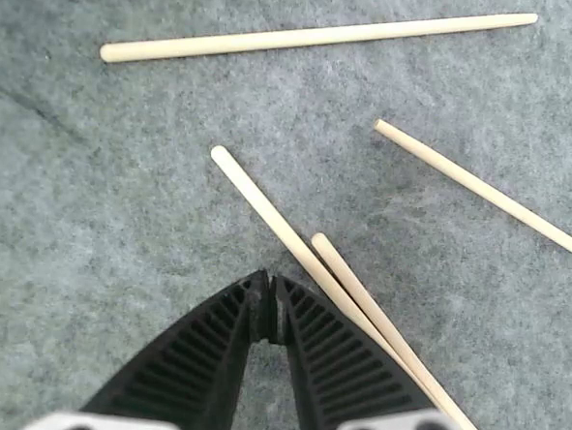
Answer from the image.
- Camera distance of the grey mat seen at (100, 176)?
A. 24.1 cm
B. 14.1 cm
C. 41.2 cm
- B
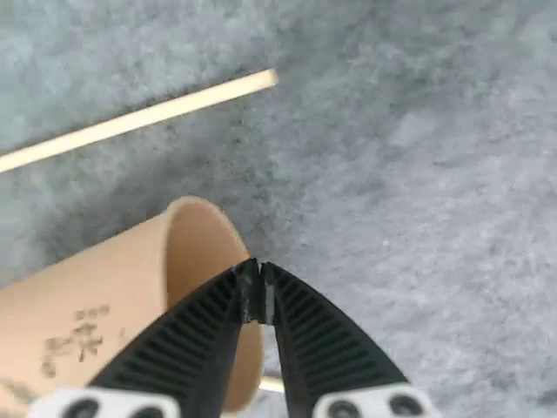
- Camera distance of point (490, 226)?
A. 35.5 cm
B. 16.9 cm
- B
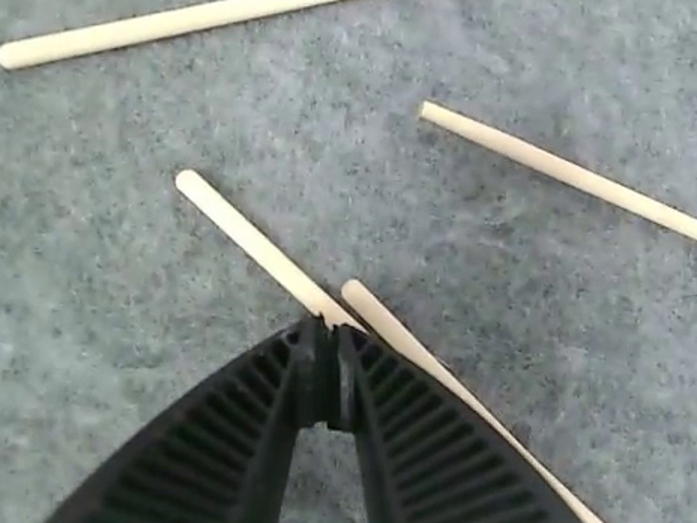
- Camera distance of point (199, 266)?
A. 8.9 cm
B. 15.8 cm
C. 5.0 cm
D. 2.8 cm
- B
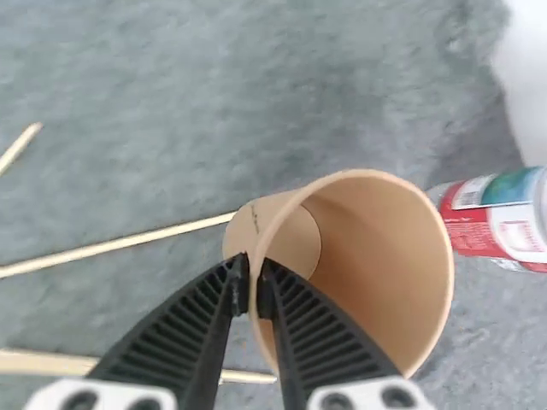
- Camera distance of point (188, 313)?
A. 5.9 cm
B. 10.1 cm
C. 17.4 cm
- B
